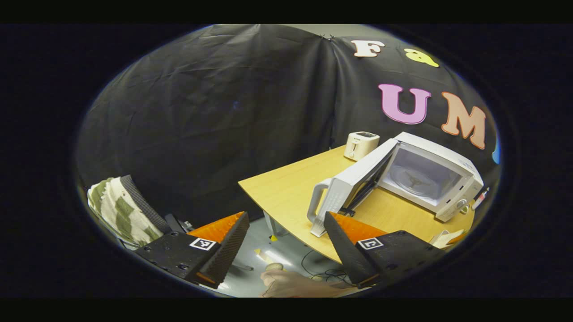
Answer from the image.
the point at (x=214, y=207) observed depth: 0.699 m
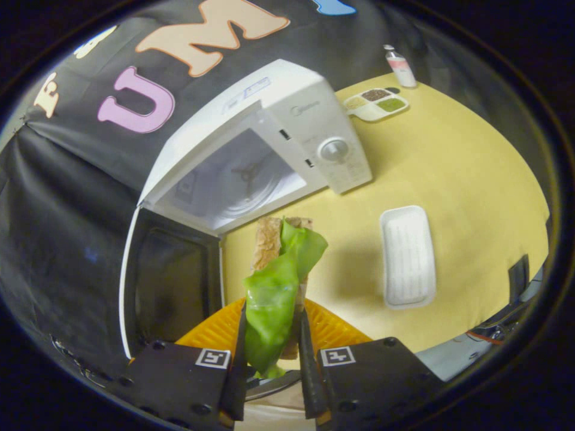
the point at (x=199, y=304) observed depth: 0.339 m
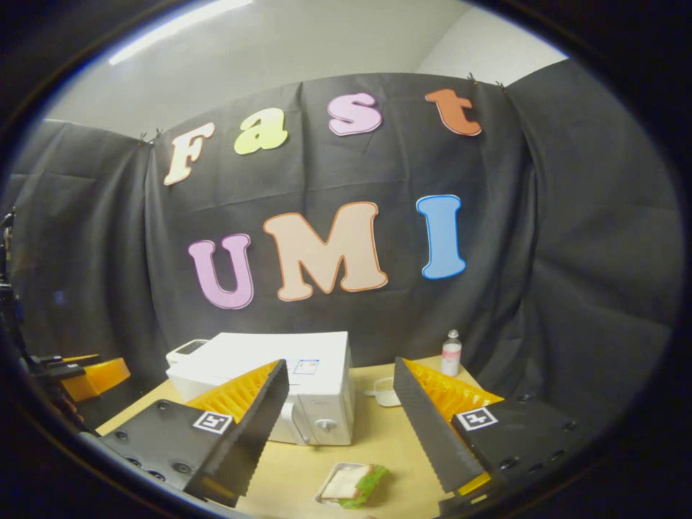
the point at (x=237, y=125) observed depth: 0.687 m
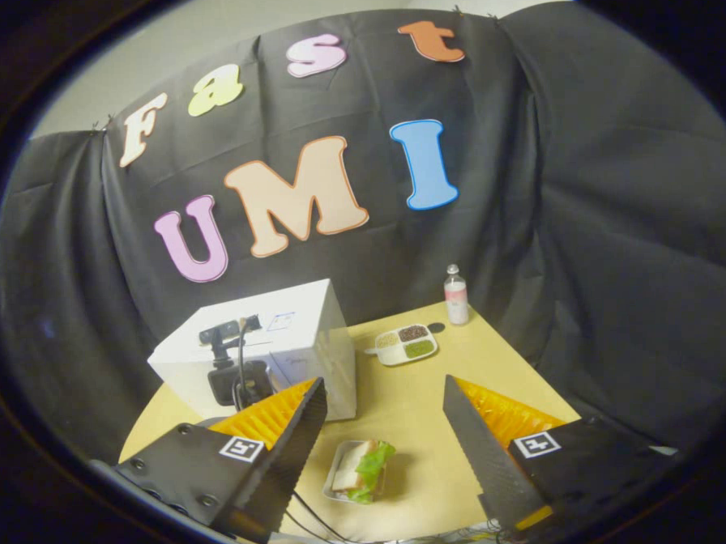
the point at (x=324, y=96) observed depth: 0.572 m
